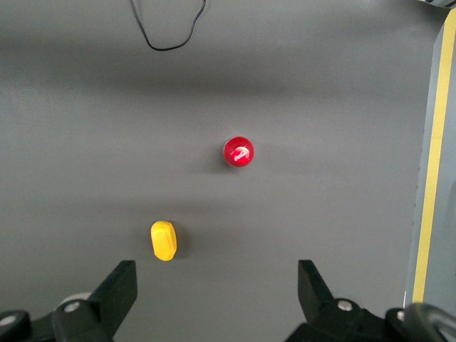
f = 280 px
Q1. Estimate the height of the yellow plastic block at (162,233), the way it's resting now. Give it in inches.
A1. 1.7

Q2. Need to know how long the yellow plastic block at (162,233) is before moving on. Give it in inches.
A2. 3.2

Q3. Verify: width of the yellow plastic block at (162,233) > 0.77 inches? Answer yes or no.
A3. yes

